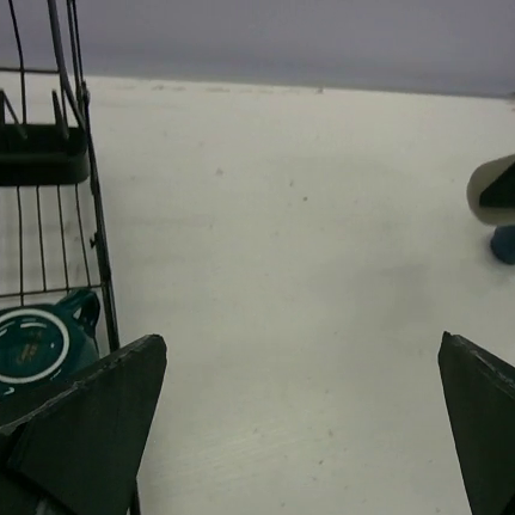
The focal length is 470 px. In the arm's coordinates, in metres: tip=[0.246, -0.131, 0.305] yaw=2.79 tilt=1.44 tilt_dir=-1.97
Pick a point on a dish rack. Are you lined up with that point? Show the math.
Dish rack: at (20, 235)
Spot straight below the gripper: (202, 508)
Error right in the picture ≈ -0.201 m
Error up in the picture ≈ 0.226 m
Picture right, in the arm's axes = (cos(yaw), sin(yaw)) = (cos(2.79), sin(2.79)) = (-0.939, 0.344)
Picture up, in the arm's axes = (-sin(yaw), cos(yaw)) = (-0.344, -0.939)
Move = error right * picture right + error up * picture up = -0.201 * (-0.939, 0.344) + 0.226 * (-0.344, -0.939) = (0.111, -0.281) m
Goal = tip + move = (0.246, -0.131) + (0.111, -0.281) = (0.357, -0.412) m
Length of the move = sqrt(0.111^2 + (-0.281)^2) = 0.302 m
Lined up (within 0.02 m)? 0.302 >= 0.02, so no
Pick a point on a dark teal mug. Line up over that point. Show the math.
Dark teal mug: at (25, 347)
Spot straight below the gripper: (202, 508)
Error right in the picture ≈ -0.125 m
Error up in the picture ≈ 0.061 m
Picture right, in the arm's axes = (cos(yaw), sin(yaw)) = (cos(2.79), sin(2.79)) = (-0.939, 0.344)
Picture up, in the arm's axes = (-sin(yaw), cos(yaw)) = (-0.344, -0.939)
Move = error right * picture right + error up * picture up = -0.125 * (-0.939, 0.344) + 0.061 * (-0.344, -0.939) = (0.096, -0.100) m
Goal = tip + move = (0.246, -0.131) + (0.096, -0.100) = (0.342, -0.231) m
Length of the move = sqrt(0.096^2 + (-0.100)^2) = 0.139 m
Already lined up (within 0.02 m)? 0.139 >= 0.02, so no
